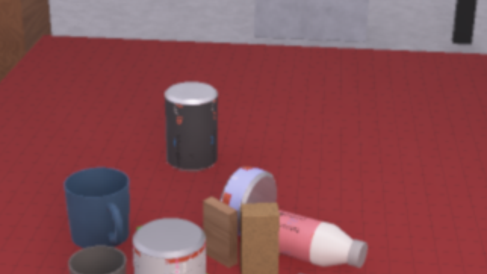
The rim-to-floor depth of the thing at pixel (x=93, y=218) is 71 millimetres.
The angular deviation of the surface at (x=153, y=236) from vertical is 90 deg.
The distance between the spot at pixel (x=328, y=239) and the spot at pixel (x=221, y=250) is 127 millimetres.
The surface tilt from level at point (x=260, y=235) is 90 deg.
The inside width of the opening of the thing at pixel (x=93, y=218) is 76 millimetres.
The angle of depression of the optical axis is 25 deg.
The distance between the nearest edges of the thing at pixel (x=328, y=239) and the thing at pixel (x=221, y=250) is 26 millimetres.
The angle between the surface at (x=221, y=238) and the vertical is 0 deg.
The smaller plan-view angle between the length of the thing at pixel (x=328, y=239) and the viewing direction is 62 deg.
